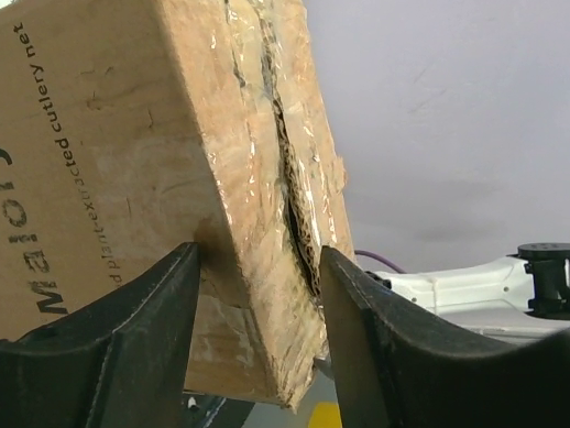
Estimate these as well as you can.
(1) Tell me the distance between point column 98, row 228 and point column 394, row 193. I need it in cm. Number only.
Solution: 69.2
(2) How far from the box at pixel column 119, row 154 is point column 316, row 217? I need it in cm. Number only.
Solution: 9.1
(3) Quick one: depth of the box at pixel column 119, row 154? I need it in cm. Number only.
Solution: 14.6
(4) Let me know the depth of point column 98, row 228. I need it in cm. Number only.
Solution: 16.6
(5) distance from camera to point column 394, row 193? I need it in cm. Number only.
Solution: 80.1
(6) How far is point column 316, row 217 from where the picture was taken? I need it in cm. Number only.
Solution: 19.8
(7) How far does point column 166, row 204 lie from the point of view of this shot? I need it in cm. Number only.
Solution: 14.8
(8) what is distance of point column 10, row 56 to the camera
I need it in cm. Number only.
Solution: 14.4
